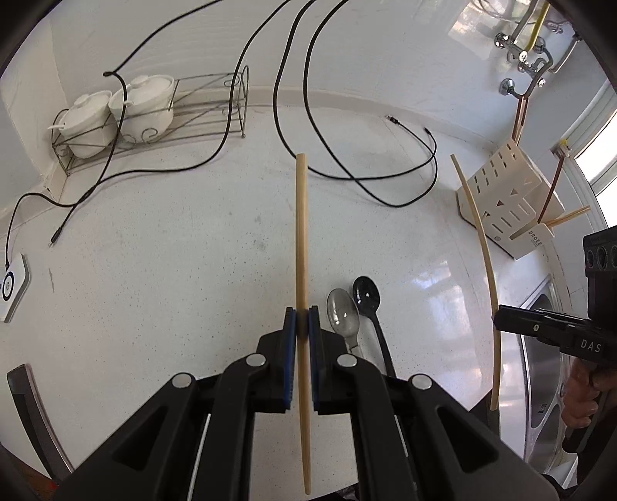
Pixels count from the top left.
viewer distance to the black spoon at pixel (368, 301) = 23.9 centimeters.
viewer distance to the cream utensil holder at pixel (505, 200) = 27.9 centimeters.
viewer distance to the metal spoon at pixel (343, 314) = 22.5 centimeters.
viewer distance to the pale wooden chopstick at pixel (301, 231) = 13.6 centimeters.
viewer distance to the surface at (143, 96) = 19.3 centimeters.
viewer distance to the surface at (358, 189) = 31.6 centimeters.
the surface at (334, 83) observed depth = 34.9 centimeters.
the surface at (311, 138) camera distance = 34.0 centimeters.
